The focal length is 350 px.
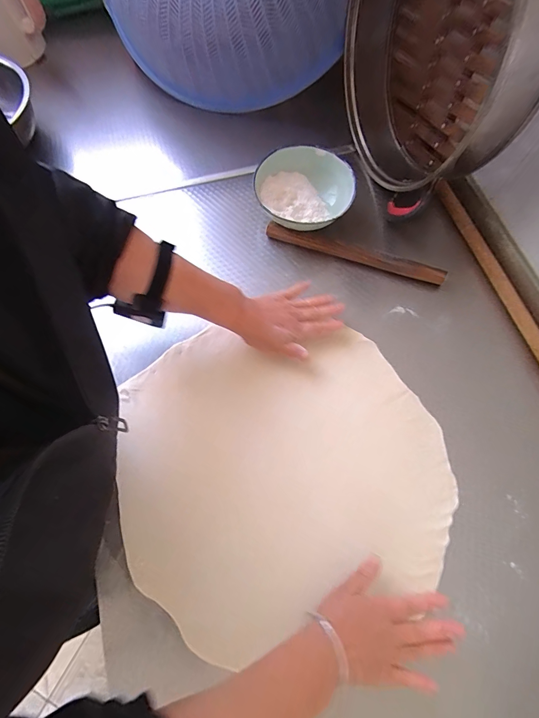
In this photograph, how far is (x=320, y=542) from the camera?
1.480 ft

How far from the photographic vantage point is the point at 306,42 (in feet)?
1.877

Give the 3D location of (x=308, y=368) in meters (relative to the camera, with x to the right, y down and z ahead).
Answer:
(0.056, 0.014, 0.501)

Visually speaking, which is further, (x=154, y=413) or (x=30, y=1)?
(x=30, y=1)

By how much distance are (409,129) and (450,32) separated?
0.417 ft

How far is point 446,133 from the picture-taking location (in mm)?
530

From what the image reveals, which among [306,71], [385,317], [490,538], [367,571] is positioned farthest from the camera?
[306,71]

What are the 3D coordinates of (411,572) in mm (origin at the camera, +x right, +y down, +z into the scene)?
(170, 256, 420)

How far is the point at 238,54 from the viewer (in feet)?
1.878

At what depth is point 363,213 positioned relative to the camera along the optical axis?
0.601 meters

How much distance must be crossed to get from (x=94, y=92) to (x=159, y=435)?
2.442 ft

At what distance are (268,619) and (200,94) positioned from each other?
2.732 ft

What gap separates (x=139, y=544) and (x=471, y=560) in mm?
410

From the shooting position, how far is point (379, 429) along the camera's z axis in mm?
481

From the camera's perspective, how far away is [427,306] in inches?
21.10

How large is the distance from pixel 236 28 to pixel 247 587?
0.802 meters

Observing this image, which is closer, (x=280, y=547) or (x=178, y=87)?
(x=280, y=547)

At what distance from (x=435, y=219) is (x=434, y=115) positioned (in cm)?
15.3

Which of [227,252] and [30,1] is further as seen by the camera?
[30,1]

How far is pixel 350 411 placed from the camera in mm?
492

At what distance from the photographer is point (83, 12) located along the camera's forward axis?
0.766m

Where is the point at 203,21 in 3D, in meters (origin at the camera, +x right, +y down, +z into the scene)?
(-0.102, -0.526, 0.545)

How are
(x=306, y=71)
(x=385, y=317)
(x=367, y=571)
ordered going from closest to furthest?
(x=367, y=571) → (x=385, y=317) → (x=306, y=71)
